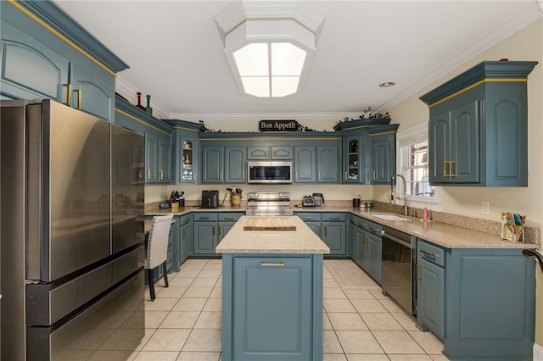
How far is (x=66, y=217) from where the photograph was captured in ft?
4.35

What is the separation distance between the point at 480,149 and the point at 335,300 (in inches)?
82.9

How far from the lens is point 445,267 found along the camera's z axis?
200 centimetres

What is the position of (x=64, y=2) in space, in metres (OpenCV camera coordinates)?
(-1.54, -1.34, 1.88)

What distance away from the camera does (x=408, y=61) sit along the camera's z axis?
108 inches

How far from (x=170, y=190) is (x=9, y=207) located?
3.84 metres

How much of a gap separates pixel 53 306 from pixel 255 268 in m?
1.11

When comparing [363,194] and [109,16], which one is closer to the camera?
[109,16]

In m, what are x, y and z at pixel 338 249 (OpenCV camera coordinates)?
(1.15, 1.20, 4.35)

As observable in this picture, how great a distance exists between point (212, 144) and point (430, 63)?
138 inches

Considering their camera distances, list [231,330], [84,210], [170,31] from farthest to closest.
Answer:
[170,31]
[231,330]
[84,210]

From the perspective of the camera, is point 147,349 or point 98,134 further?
point 147,349

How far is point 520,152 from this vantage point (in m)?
1.97

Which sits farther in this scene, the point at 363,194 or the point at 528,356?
the point at 363,194

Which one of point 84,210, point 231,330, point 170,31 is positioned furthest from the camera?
point 170,31

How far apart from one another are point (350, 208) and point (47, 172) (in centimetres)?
442

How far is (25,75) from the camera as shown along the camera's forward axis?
1.44m

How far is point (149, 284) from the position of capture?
2893 millimetres

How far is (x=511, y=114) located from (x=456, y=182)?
0.65 meters

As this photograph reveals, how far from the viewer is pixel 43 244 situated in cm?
124

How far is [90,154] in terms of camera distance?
4.90 feet

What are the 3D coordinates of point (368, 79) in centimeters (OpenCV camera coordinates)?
(125, -131, 325)

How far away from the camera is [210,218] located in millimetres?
4387
